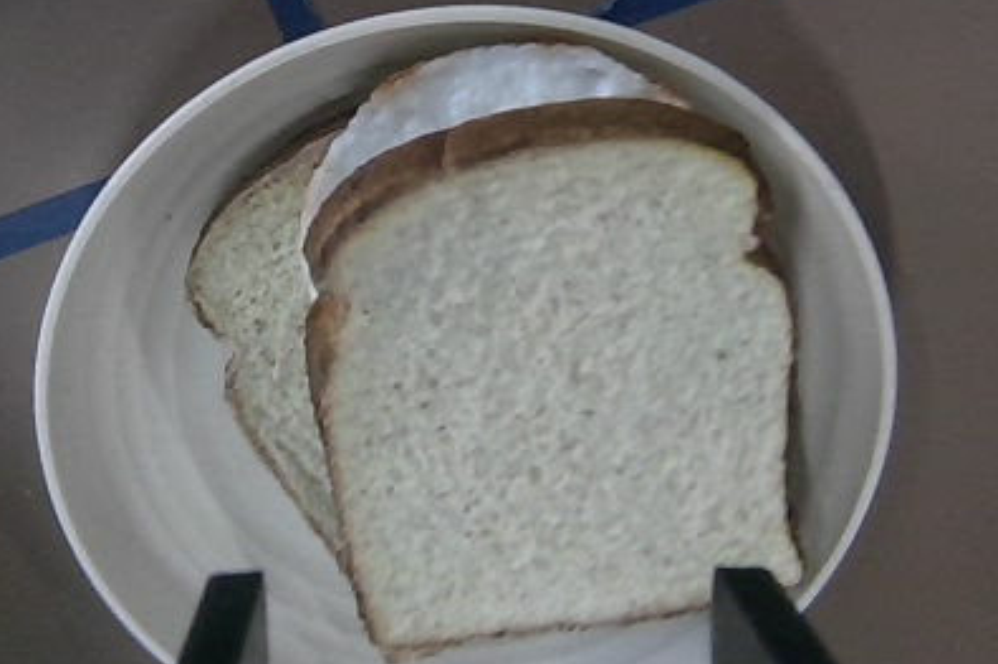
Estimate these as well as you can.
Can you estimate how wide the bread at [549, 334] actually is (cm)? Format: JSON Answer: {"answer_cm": 10.0}
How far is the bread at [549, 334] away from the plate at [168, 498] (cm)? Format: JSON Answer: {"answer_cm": 11.5}
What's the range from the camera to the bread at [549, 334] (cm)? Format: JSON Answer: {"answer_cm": 24.4}
